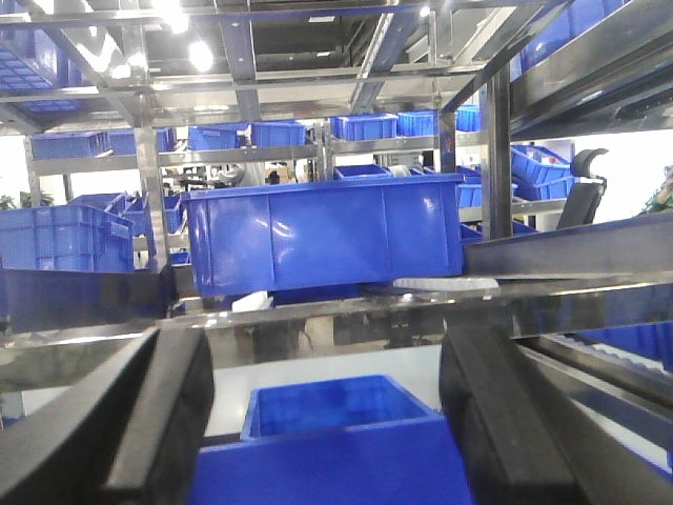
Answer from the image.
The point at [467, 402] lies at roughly 0.090 meters from the camera.
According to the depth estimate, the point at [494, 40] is 0.811 meters from the camera.
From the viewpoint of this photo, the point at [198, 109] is 1.096 meters away.
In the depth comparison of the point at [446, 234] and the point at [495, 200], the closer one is the point at [446, 234].
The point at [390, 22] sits 0.721 meters from the camera.
